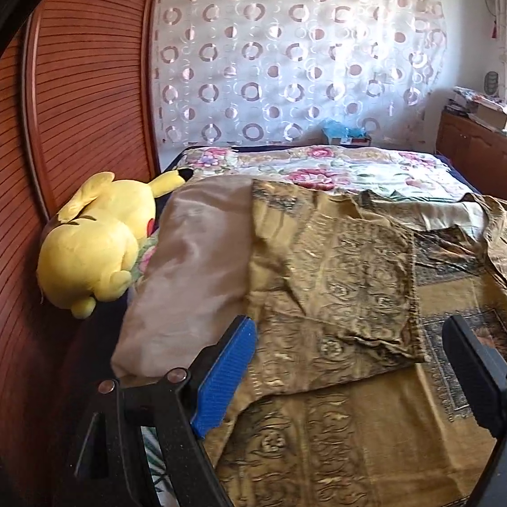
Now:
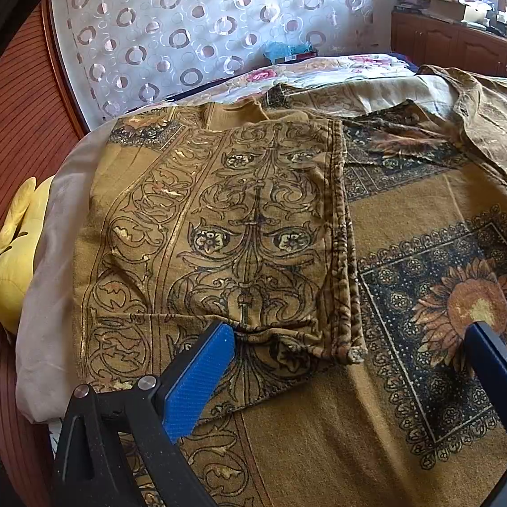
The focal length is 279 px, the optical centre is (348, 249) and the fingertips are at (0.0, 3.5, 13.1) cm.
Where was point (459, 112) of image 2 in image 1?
[486, 237]
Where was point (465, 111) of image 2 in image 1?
[490, 237]
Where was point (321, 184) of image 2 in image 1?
[401, 273]
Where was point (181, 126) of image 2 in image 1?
[304, 204]
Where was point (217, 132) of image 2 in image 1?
[328, 218]
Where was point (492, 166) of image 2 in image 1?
[500, 277]
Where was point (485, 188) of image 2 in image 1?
[493, 289]
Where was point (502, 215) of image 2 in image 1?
[500, 305]
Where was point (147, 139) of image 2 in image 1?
[285, 207]
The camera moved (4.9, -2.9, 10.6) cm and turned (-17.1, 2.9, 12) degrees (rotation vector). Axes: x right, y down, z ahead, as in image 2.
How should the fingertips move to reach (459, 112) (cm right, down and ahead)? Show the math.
Same point in image 1: (486, 237)
Lens distortion: too large to triangulate
Depth ≈ 19.4 cm
Right of the camera ≈ 9.1 cm
Down from the camera ≈ -11.2 cm
Offset = (right, down, depth) − fingertips = (9.1, -11.2, 19.4) − (0.0, 3.5, 13.1) = (9.1, -14.7, 6.3) cm
Is that point where the fingertips would close? no
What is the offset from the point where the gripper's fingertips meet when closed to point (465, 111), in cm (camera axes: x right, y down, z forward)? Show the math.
Same point in image 1: (490, 237)
Lens distortion: too large to triangulate
Depth ≈ 19.7 cm
Right of the camera ≈ 9.8 cm
Down from the camera ≈ -11.5 cm
Offset = (right, down, depth) − fingertips = (9.8, -11.5, 19.7) − (0.0, 3.5, 13.1) = (9.8, -15.0, 6.6) cm
Is that point where the fingertips would close? no
